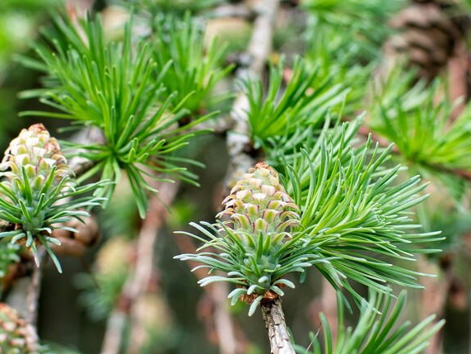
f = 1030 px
The camera sees the pine cone seen at (427,30) at a depth of thirty-two centimetres.
The estimated depth of the green pine cone seen at (260,205) from the camera is twenty centimetres.
Measured point to point, the pine cone seen at (427,30) and the green pine cone seen at (260,205) are fourteen centimetres apart.
The estimated distance from pixel (120,70) to pixel (92,103) is one centimetre.
